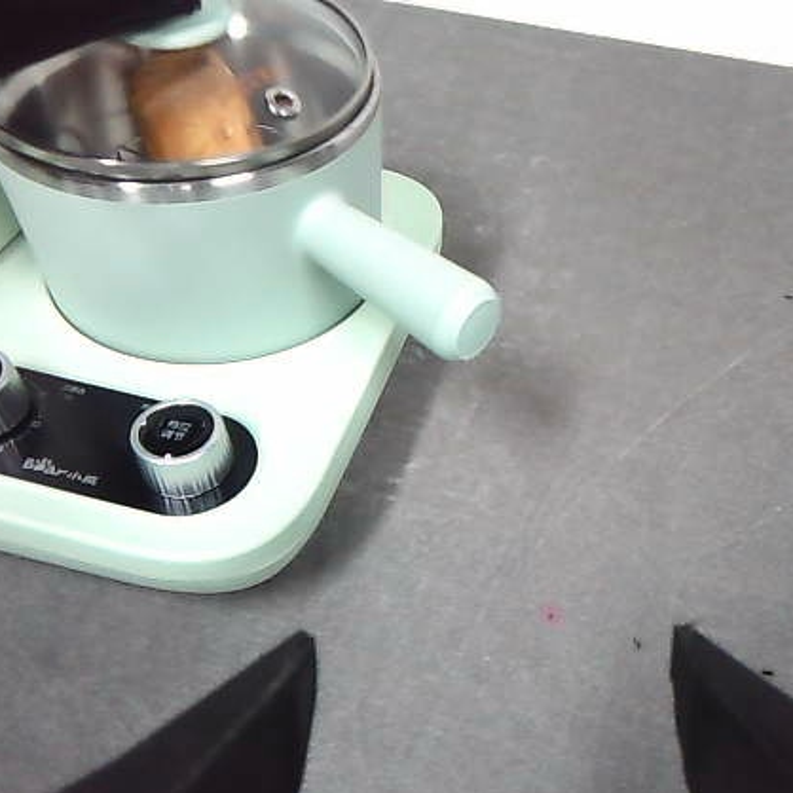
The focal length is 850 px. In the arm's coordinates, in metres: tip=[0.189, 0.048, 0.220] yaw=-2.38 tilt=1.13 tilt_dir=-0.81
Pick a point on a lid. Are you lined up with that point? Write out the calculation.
Lid: pixel (236, 86)
Where the gripper would land, going straight down: below the picture
Error right in the picture ~ -0.104 m
Error up in the picture ~ 0.284 m
Picture right, in the arm's axes = (cos(yaw), sin(yaw)) = (cos(-2.38), sin(-2.38)) = (-0.724, -0.690)
Picture up, in the arm's axes = (-sin(yaw), cos(yaw)) = (0.690, -0.724)
Move = error right * picture right + error up * picture up = -0.104 * (-0.724, -0.690) + 0.284 * (0.690, -0.724) = (0.271, -0.134) m
Target = tip + move = (0.189, 0.048) + (0.271, -0.134) = (0.460, -0.086) m
Length of the move = sqrt(0.271**2 + (-0.134)**2) = 0.302 m
Lined up (within 0.02 m)? 0.302 >= 0.02, so no
